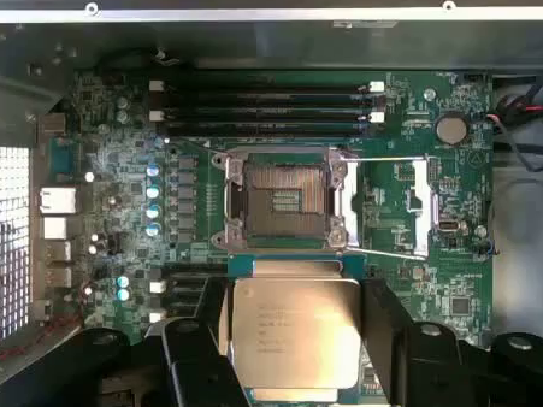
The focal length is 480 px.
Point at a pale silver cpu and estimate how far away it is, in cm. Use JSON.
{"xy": [295, 329], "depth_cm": 13.6}
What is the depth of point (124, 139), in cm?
33.6
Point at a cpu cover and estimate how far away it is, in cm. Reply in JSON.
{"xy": [419, 207], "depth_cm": 32.6}
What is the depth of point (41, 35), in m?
0.217
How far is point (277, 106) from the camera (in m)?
0.329
